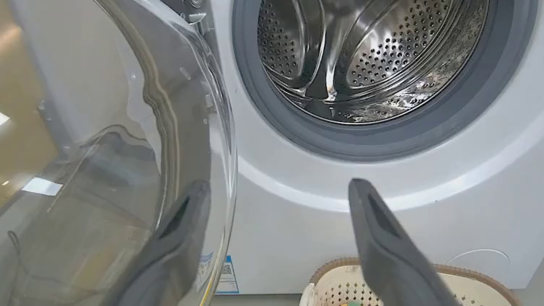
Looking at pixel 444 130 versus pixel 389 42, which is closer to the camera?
pixel 444 130

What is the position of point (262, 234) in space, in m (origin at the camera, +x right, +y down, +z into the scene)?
(-0.016, 0.132, 0.564)

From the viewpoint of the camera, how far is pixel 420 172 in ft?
1.637

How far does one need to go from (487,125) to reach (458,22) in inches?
11.92

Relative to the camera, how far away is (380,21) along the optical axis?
73.3 centimetres

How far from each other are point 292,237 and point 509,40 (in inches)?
15.59

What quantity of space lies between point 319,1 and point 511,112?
0.446 meters

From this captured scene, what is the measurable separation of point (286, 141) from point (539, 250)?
0.457 meters

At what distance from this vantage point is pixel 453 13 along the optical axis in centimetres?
66.5

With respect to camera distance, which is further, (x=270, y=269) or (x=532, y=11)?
(x=270, y=269)

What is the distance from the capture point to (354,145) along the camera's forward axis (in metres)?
0.493

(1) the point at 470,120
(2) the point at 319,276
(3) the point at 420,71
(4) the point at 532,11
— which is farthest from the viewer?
(3) the point at 420,71

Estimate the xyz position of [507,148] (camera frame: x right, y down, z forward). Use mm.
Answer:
(320, -7, 464)

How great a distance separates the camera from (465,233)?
1.749ft

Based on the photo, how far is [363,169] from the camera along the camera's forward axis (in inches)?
19.75

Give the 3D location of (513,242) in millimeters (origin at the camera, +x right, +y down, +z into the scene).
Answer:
(387, 144, 540)

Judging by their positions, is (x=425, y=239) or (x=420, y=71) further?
(x=420, y=71)

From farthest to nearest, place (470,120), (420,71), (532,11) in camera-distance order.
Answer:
(420,71)
(470,120)
(532,11)

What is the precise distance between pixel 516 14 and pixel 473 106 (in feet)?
0.373

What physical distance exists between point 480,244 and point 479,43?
315 millimetres

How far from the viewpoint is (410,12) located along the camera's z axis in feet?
2.295

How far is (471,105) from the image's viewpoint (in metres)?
0.439

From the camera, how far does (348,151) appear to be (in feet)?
1.623
